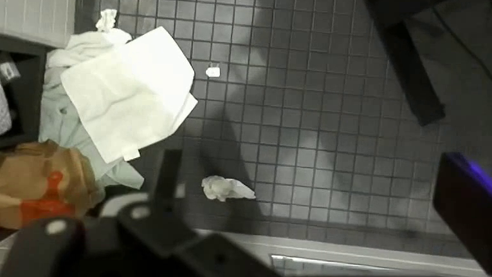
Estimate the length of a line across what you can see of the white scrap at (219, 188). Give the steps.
Actual span ≈ 13.5 cm
Edges: (202, 188), (250, 188)
Apparent span = 250 - 202 = 48 px
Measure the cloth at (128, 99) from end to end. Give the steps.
Actual span ≈ 32.5 cm
Edges: (82, 123), (191, 68)
Apparent span = √((191 - 82)² + (123 - 68)²) = 122 px
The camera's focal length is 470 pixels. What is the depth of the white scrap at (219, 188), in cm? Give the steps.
Distance = focal length × actual span / apparent span = 470 × 13.5 / 48 = 132.2 cm
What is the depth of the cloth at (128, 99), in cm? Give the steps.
Distance = focal length × actual span / apparent span = 470 × 32.5 / 122 = 125.2 cm
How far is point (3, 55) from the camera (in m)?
0.98
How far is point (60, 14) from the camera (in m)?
1.15
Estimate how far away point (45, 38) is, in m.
1.08
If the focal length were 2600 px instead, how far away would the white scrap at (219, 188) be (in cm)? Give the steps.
Distance = focal length × actual span / apparent span = 2600 × 13.5 / 48 = 731.2 cm
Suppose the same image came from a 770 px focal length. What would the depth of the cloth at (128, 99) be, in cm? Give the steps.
Distance = focal length × actual span / apparent span = 770 × 32.5 / 122 = 205.1 cm
